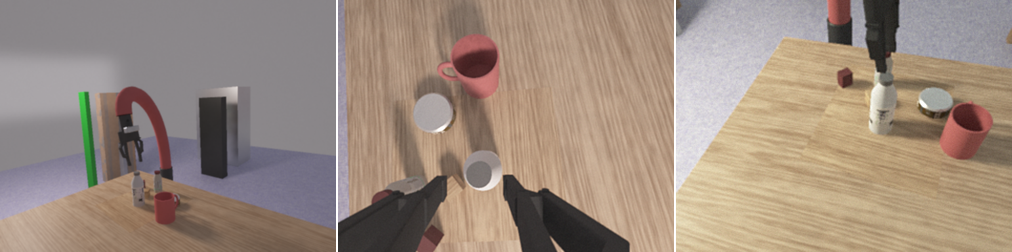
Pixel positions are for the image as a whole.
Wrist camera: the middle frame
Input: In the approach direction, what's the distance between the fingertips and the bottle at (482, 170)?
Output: 4.0 centimeters
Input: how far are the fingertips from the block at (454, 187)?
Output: 17.9 centimeters
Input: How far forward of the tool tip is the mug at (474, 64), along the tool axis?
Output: 22.3 centimeters
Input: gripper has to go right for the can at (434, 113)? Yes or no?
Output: no
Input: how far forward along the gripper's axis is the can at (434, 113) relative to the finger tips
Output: 18.5 centimeters
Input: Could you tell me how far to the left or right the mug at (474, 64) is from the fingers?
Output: left by 1.2 centimeters
